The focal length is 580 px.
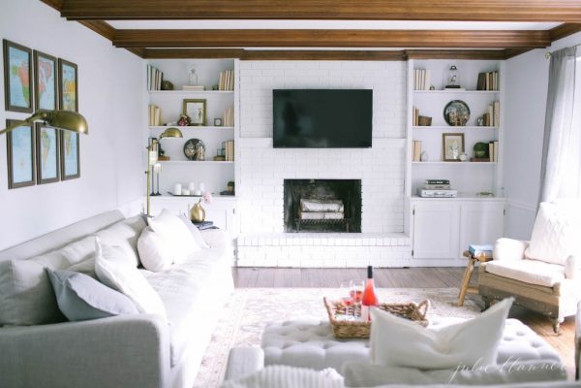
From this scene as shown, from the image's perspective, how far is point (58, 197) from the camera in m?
4.51

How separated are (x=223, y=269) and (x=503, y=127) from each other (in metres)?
4.06

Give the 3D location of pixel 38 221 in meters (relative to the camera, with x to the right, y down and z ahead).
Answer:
(-1.79, 0.20, 4.12)

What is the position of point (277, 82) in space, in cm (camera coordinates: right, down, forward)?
(-16, -137, 718)

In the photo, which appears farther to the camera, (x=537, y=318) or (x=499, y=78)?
(x=499, y=78)

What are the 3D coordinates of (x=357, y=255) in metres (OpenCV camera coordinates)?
(0.81, 0.74, 7.00)

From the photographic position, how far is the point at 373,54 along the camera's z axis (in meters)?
7.07

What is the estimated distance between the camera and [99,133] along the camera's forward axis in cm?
550

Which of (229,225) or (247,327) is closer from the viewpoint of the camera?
(247,327)

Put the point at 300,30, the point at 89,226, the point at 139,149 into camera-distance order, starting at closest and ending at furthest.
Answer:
1. the point at 89,226
2. the point at 300,30
3. the point at 139,149

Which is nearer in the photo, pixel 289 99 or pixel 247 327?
pixel 247 327

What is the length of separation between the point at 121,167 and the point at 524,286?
4.13m

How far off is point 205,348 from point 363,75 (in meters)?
4.24

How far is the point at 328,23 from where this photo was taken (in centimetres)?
554

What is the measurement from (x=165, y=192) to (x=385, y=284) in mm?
3036

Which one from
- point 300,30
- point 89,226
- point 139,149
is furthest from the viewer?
point 139,149

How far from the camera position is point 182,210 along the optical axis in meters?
7.08

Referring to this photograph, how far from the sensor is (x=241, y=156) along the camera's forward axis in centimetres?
723

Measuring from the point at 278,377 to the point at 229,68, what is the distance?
6.17 m

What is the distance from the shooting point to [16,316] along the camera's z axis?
285 cm

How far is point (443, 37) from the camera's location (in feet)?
19.5

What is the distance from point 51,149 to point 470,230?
484 centimetres

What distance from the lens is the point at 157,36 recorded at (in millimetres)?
5961
